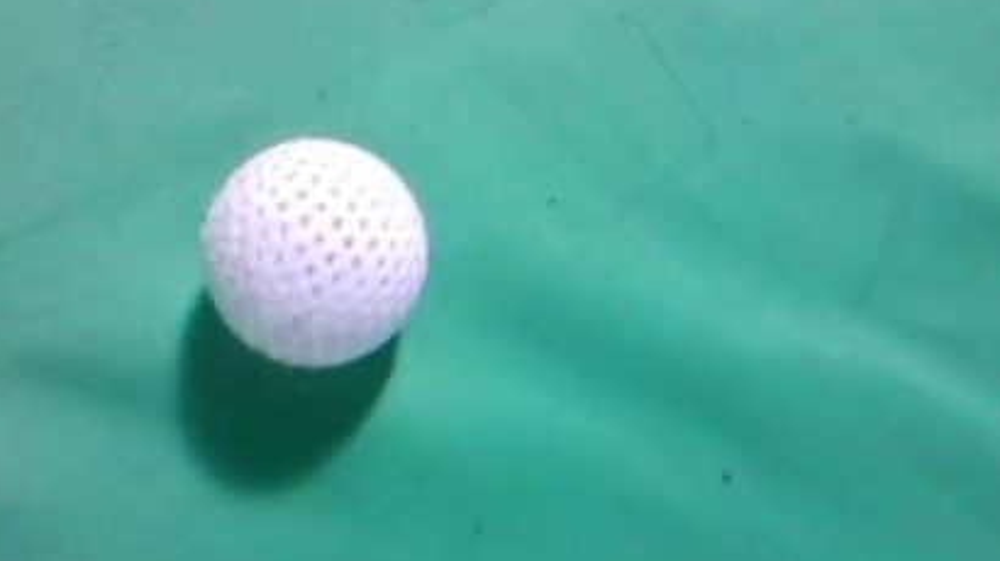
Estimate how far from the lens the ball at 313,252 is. Close to 0.198 m.
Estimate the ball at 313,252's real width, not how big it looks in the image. Roughly 0.038 m.
